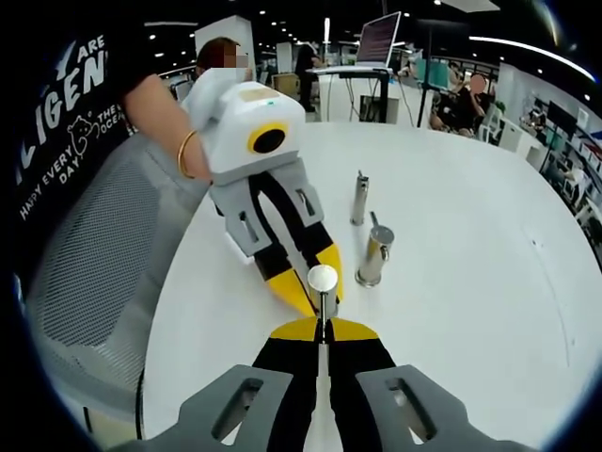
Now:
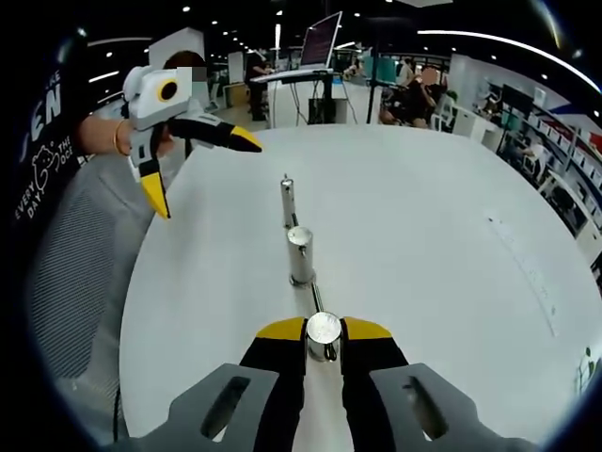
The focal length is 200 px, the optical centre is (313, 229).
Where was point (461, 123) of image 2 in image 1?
[507, 137]
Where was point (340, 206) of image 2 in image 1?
[403, 209]
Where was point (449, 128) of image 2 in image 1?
[495, 140]
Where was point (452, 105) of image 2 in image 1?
[500, 117]
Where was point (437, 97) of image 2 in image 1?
[486, 107]
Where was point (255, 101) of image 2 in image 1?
[305, 92]
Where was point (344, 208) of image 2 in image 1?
[407, 212]
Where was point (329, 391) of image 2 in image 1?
hidden
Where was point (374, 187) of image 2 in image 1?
[434, 195]
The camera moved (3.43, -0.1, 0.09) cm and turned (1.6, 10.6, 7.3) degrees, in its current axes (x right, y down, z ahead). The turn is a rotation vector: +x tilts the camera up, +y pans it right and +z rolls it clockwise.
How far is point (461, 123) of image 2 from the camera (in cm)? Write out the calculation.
In image 1: (507, 137)
Lens distortion: too large to triangulate
Depth ≈ 223.2 cm
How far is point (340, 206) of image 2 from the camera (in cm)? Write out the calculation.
In image 1: (403, 209)
Lens distortion: too large to triangulate
Depth ≈ 27.5 cm
